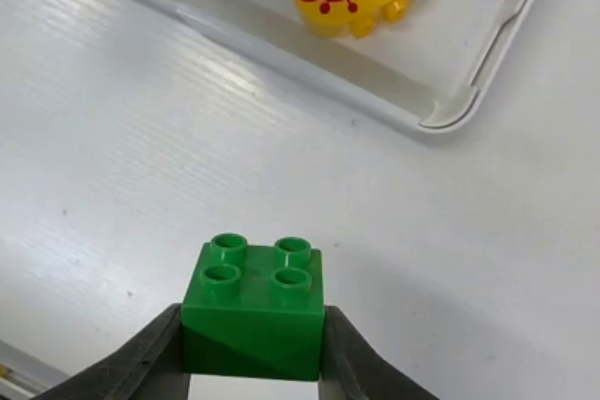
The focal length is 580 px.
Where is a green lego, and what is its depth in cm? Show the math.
Pixel: (252, 306)
Edge pixels: (183, 302), (324, 310)
Size in pixels = sqrt((324 - 183)^2 + (310 - 302)^2) = 141 px
Physical size: about 3.1 cm
Depth = focal length * physical size / size in pixels = 580 * 3.1 / 141 = 12.8 cm
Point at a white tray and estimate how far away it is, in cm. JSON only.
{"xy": [418, 72], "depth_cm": 27.8}
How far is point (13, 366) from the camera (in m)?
0.332
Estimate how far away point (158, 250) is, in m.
0.311
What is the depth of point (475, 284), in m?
0.296
